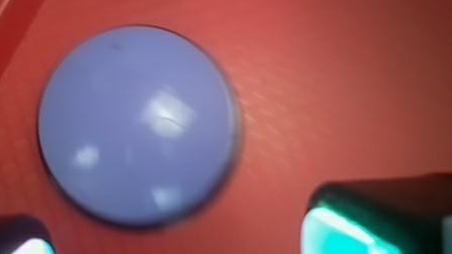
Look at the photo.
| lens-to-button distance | 117 mm. |
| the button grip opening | 71 mm. |
